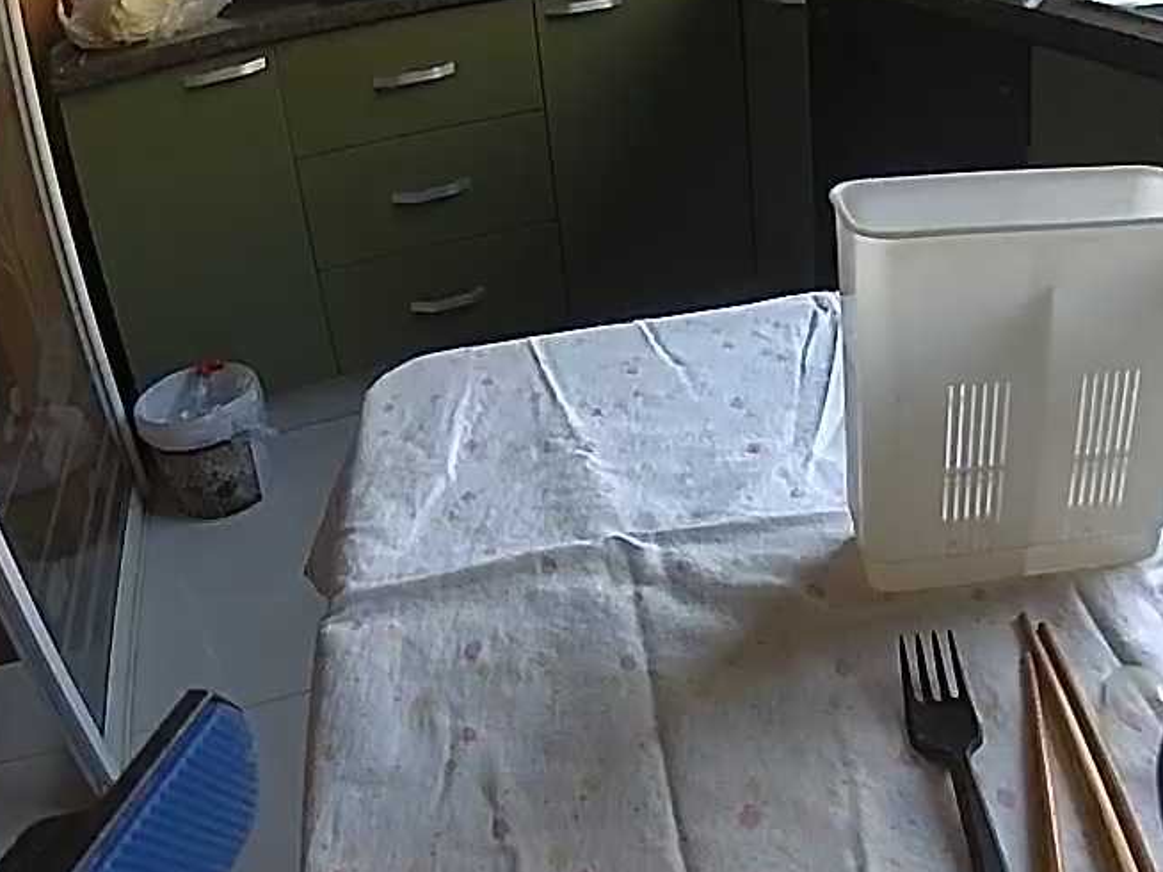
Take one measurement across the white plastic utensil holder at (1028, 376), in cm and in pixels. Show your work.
True span ≈ 16.4 cm
Edges: (1024, 172), (1048, 575)
Span in pixels = √((1048 − 1024)² + (575 − 172)²) = 404 px
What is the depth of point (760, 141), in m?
2.085
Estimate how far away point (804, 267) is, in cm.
204.0
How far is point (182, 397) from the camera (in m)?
1.816
